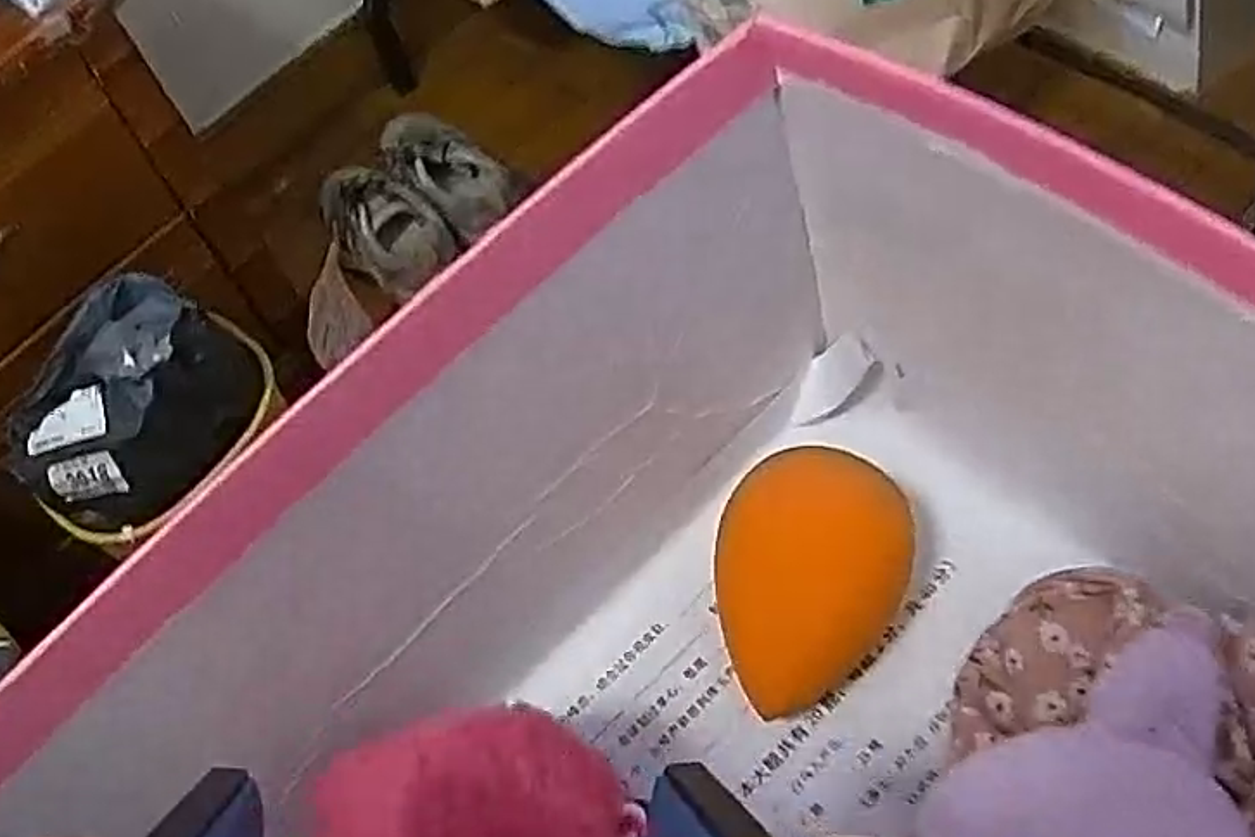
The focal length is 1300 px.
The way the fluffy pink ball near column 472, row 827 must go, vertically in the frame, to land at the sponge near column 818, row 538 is up.
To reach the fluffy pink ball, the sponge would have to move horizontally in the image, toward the left.
